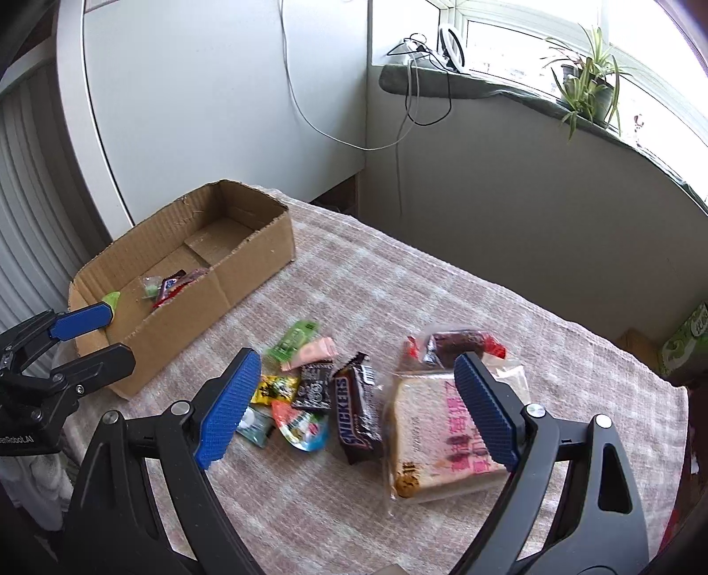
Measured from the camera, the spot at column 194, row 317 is 21.2 cm away.
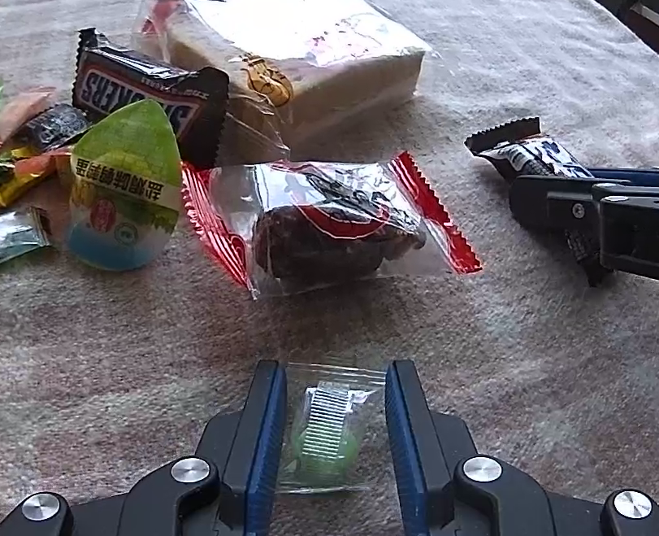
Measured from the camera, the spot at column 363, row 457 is 12.2 cm away.
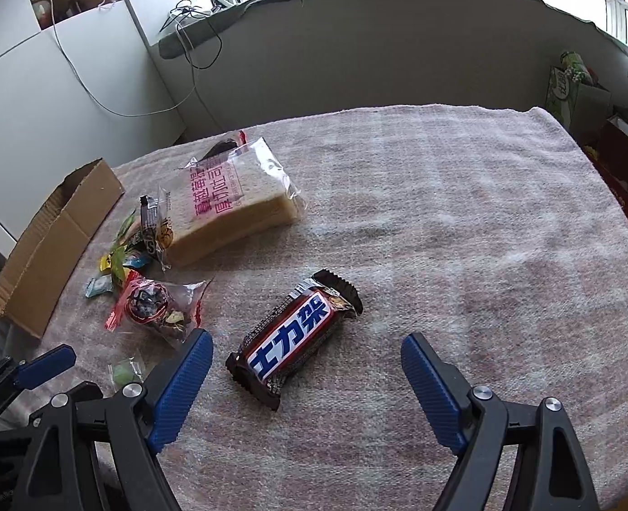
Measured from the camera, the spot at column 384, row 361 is 13.4 cm away.
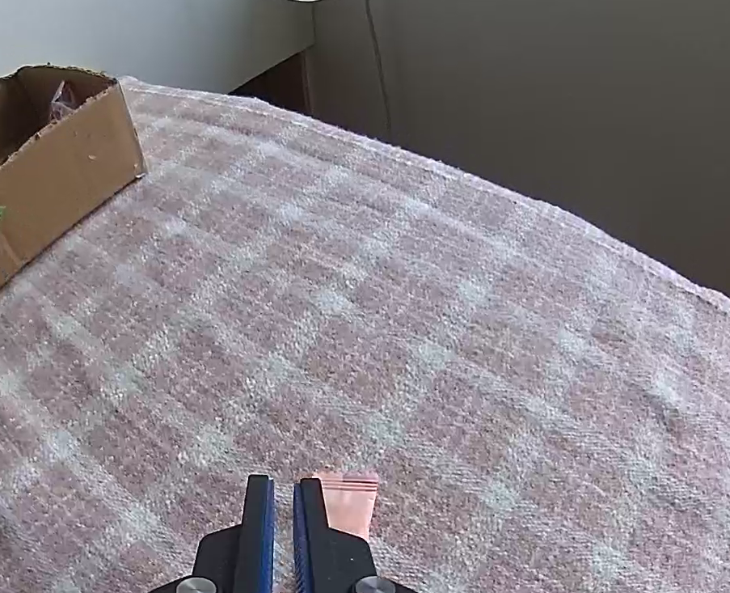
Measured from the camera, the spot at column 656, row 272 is 23.4 cm away.
